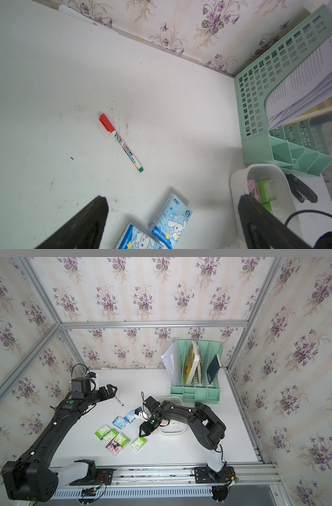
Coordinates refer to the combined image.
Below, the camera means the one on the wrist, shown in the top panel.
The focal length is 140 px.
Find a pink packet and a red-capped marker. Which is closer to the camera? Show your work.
Pink packet: pixel (253, 190), depth ≈ 36.7 cm
Red-capped marker: pixel (120, 142), depth ≈ 29.6 cm
Depths: 29.6 < 36.7
Closer to the camera: red-capped marker
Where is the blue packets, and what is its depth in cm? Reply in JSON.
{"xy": [171, 218], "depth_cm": 26.9}
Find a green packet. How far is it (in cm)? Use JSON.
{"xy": [267, 190], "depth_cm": 38.2}
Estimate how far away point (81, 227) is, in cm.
7.0
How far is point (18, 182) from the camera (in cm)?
22.2
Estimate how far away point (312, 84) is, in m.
0.31
